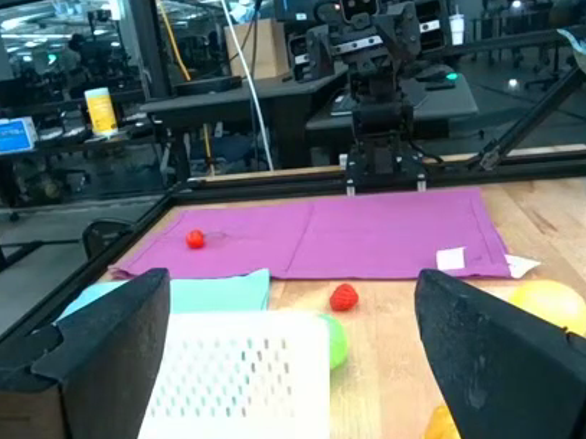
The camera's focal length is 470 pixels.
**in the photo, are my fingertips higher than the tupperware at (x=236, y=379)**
yes

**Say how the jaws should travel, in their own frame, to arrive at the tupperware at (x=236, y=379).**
1 inch to the left; 6 inches down; 6 inches forward

